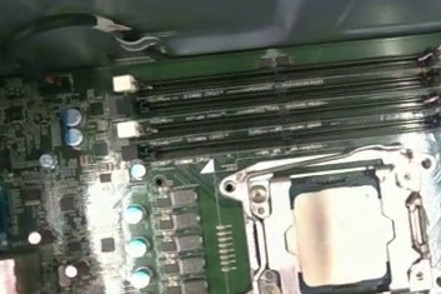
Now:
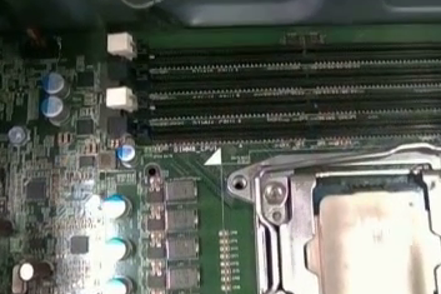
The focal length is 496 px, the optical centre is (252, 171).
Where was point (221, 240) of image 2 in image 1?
[219, 233]
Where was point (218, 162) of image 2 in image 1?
[211, 170]
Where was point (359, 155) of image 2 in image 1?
[324, 158]
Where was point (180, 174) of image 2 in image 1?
[182, 182]
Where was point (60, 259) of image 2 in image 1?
[94, 257]
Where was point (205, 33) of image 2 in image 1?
[193, 60]
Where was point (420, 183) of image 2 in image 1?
[374, 177]
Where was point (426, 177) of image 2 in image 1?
[379, 171]
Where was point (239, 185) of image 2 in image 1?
[229, 188]
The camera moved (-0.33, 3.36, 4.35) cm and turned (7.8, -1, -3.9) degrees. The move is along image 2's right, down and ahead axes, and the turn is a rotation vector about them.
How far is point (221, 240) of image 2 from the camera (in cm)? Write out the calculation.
In image 1: (219, 233)
Lens distortion: small
Corrected for the turn = (219, 233) rotated by (-7.8, 1, 3.9) degrees = (220, 301)
Parallax in y = 301 − 240 = 61 px
Pixels from centre = 301 − 171 = 130 px
Depth = (focal length × move down − pixels from centre × move ahead) ÷ parallax = (496 × 3.36 − 130 × 4.35) ÷ 61 = (1666.56 − 565.5) ÷ 61 = 1101.06 ÷ 61 = 18.1 cm
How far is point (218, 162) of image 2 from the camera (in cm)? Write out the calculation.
In image 1: (211, 170)
Lens distortion: small
Corrected for the turn = (211, 170) rotated by (-7.8, 1, 3.9) degrees = (217, 235)
Parallax in y = 235 − 162 = 73 px
Pixels from centre = 235 − 171 = 64 px
Depth = (focal length × move down − pixels from centre × move ahead) ÷ parallax = (496 × 3.36 − 64 × 4.35) ÷ 73 = (1666.56 − 278.4) ÷ 73 = 1388.16 ÷ 73 = 19.0 cm
